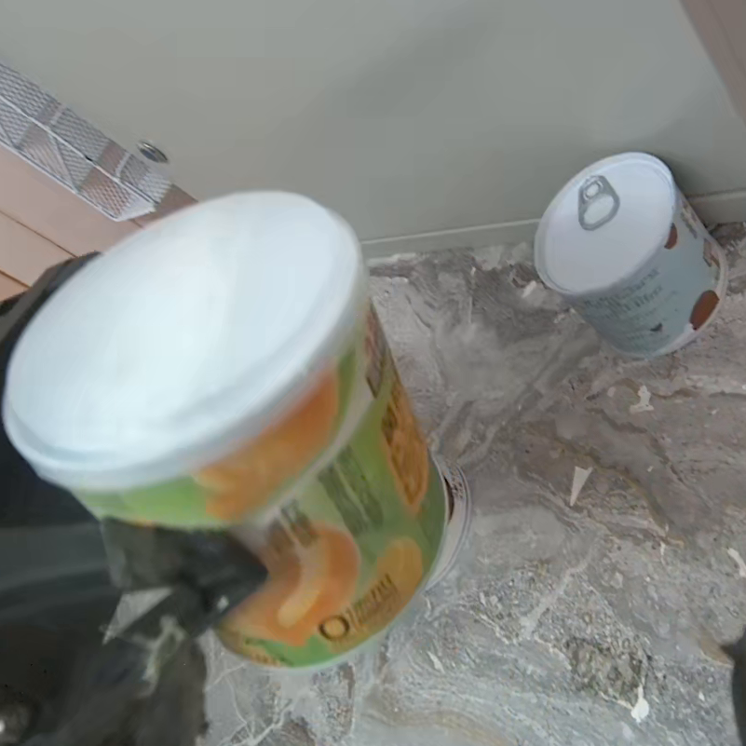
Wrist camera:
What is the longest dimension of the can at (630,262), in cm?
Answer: 9.5
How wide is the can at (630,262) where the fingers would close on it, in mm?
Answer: 66
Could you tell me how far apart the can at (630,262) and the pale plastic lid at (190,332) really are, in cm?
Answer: 20.4
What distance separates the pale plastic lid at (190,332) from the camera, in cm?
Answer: 11.7
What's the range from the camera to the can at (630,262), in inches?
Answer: 10.8
